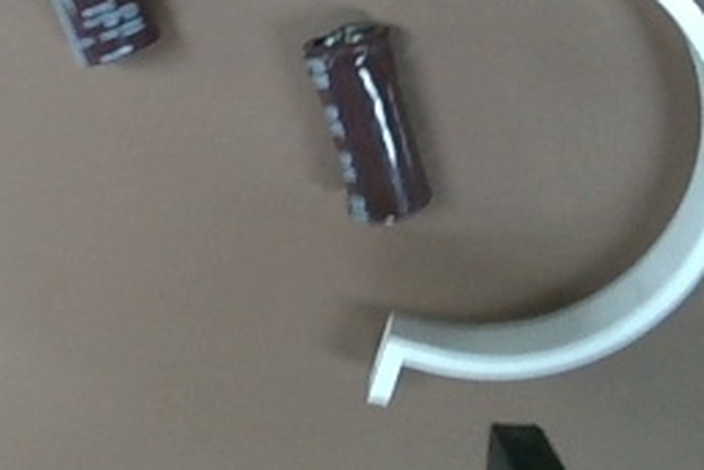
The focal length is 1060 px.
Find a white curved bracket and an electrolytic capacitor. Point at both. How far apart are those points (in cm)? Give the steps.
White curved bracket: at (550, 343), depth: about 36.0 cm
Electrolytic capacitor: at (352, 63), depth: about 33.9 cm
Gap in the image plane: about 11.9 cm
Depth gap = 36.0 - 33.9 = 2.1 cm
Straight-line distance = sqrt(gap in the image plane^2 + depth gap^2) = sqrt(11.9^2 + 2.1^2) = 12.1 cm
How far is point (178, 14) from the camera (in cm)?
36.9
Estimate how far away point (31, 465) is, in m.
0.441
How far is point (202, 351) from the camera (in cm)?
40.9
